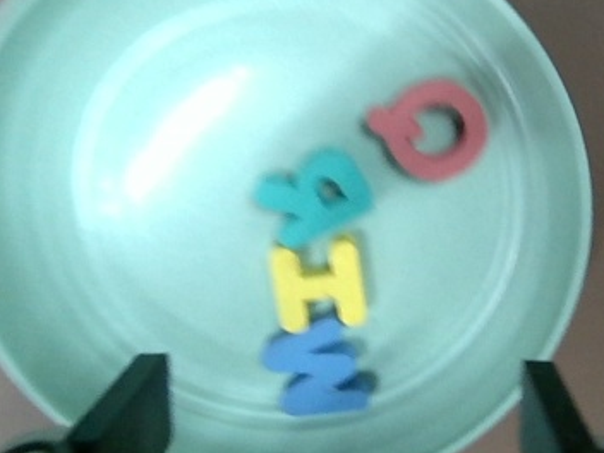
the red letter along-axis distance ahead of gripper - 53 millimetres
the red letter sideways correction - right 13 millimetres
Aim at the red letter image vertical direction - up
